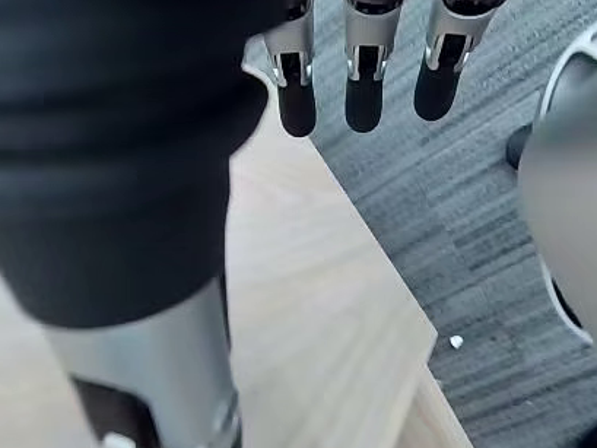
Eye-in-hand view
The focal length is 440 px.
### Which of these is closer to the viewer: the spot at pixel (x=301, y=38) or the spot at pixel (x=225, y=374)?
The closer one is the spot at pixel (x=225, y=374).

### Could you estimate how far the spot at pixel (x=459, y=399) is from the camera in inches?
Maybe 23.9 in.

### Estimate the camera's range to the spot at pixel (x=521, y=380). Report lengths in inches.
About 22.6 in.

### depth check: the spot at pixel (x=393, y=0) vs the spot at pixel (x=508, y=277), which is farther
I think the spot at pixel (x=508, y=277).

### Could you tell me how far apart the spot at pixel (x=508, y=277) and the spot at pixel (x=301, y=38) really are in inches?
approx 20.2 in

